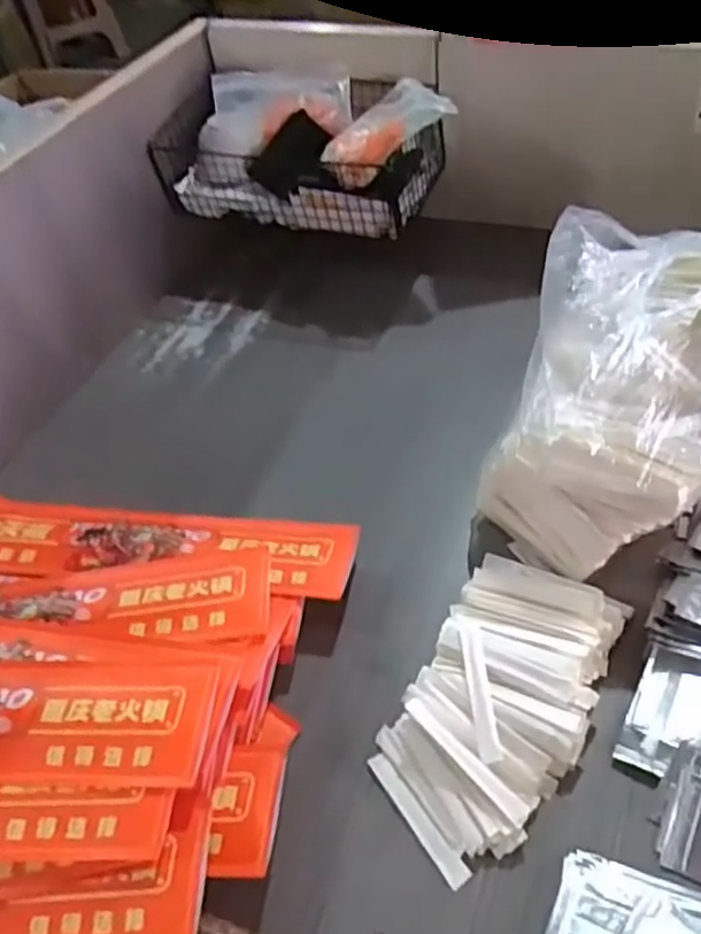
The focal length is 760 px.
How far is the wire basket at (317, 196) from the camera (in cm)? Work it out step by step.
Endpoints: (149, 157), (445, 157)
True size ≈ 31.3 cm
Apparent size = 445 - 149 = 296 px
Distance from the camera = focal length * true size / apparent size = 760 * 31.3 / 296 = 80.4 cm
